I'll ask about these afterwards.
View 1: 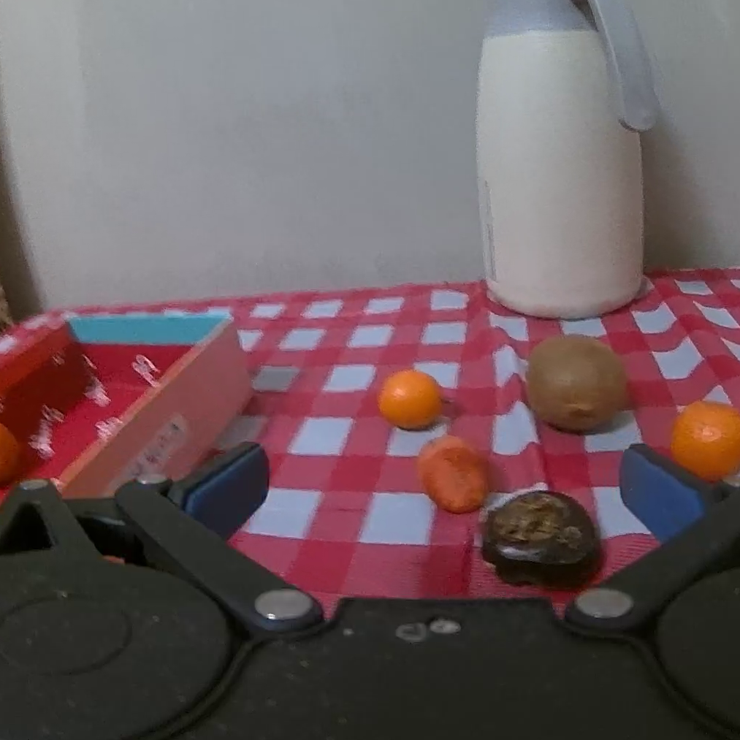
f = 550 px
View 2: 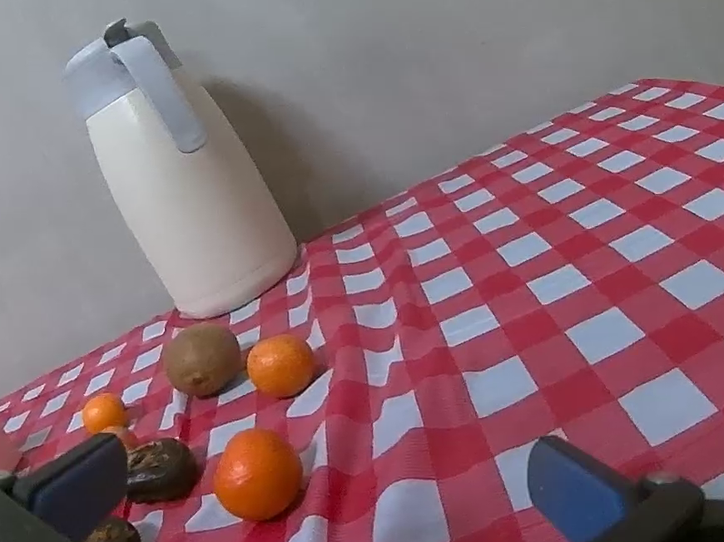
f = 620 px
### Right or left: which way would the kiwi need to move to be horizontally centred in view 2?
right

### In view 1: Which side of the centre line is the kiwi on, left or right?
right

